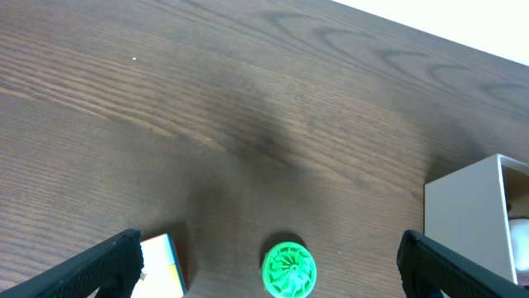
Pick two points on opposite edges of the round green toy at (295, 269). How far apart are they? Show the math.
Real size ≈ 5.3 cm
Endpoints: (260, 269), (316, 269)
Apparent size = 316 - 260 = 56 px
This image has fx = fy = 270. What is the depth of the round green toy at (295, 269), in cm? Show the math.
Depth = focal length × real size / apparent size = 270 × 5.3 / 56 = 25.6 cm
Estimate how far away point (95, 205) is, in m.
0.262
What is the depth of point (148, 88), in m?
0.332
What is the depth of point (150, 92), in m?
0.329
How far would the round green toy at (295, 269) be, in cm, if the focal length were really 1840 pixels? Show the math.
Depth = focal length × real size / apparent size = 1840 × 5.3 / 56 = 174.1 cm
